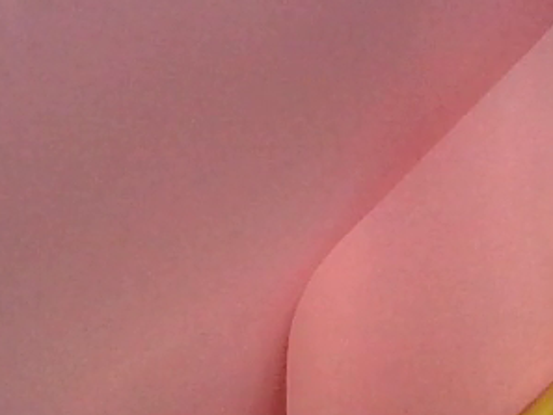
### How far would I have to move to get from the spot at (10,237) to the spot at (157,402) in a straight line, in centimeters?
The Euclidean distance from the spot at (10,237) to the spot at (157,402) measures 2.6 cm.

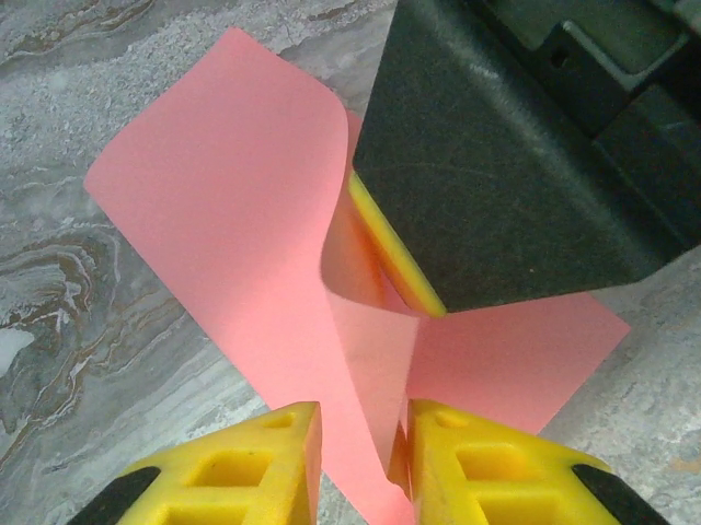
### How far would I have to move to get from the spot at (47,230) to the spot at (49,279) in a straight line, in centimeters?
The Euclidean distance from the spot at (47,230) to the spot at (49,279) measures 2.3 cm.

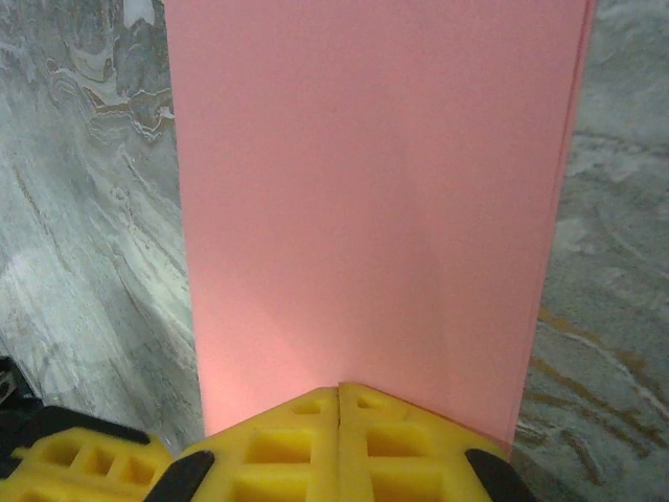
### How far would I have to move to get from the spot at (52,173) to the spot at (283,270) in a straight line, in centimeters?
The Euclidean distance from the spot at (52,173) to the spot at (283,270) measures 19.1 cm.

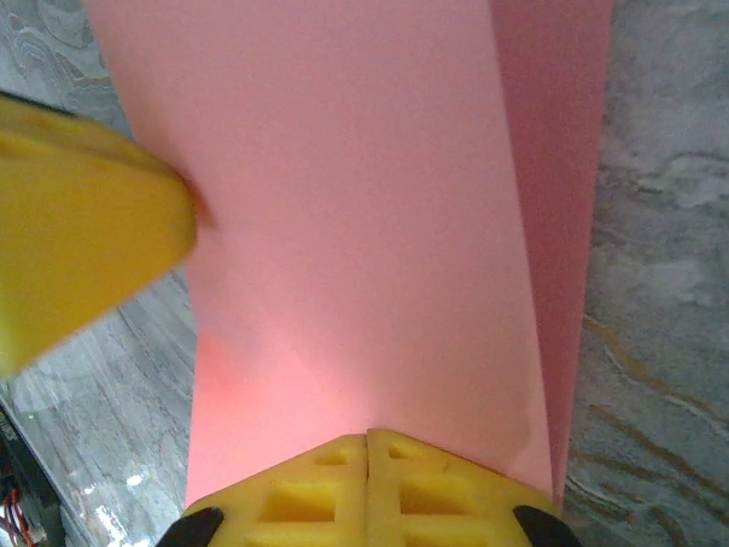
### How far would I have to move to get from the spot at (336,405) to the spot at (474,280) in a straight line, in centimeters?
The Euclidean distance from the spot at (336,405) to the spot at (474,280) measures 4.5 cm.

